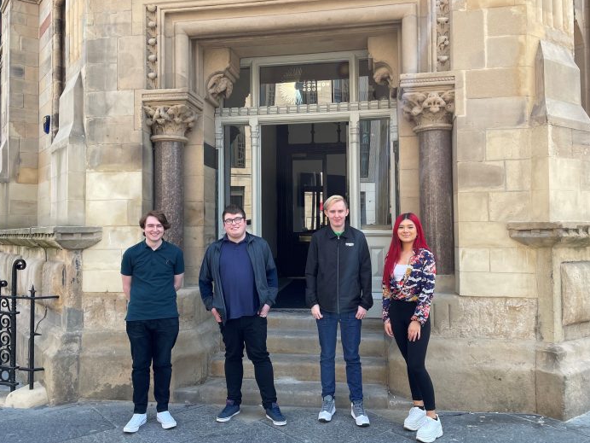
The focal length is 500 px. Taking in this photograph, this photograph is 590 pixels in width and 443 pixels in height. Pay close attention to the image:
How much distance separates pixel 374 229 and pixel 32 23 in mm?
6906

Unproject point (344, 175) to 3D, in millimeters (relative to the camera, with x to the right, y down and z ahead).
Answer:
(1074, -1014, 11060)

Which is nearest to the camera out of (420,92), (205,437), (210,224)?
(205,437)

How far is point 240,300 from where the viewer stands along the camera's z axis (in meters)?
4.15

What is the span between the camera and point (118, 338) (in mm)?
5057

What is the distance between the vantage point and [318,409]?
4.65m

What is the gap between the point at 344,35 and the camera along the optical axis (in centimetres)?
544

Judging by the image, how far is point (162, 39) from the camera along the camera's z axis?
209 inches

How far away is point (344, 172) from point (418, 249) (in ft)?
24.0

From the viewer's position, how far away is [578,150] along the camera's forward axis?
4.73 m

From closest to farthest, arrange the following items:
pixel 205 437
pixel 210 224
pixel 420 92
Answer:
pixel 205 437 → pixel 420 92 → pixel 210 224

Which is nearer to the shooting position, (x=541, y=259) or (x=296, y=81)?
(x=541, y=259)

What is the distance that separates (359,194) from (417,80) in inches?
60.2

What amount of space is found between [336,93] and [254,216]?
1.78m

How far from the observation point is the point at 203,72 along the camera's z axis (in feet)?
18.9

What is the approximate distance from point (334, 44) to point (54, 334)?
4.37 meters

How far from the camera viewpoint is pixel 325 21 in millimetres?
5182

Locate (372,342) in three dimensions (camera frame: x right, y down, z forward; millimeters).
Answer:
(809, 1272, 5314)

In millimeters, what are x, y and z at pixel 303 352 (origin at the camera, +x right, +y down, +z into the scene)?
(94, 1402, 5415)

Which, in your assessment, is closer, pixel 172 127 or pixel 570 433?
pixel 570 433

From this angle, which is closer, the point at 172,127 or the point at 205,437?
the point at 205,437

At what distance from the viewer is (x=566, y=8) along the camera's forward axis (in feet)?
16.7

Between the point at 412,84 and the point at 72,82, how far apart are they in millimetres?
3671
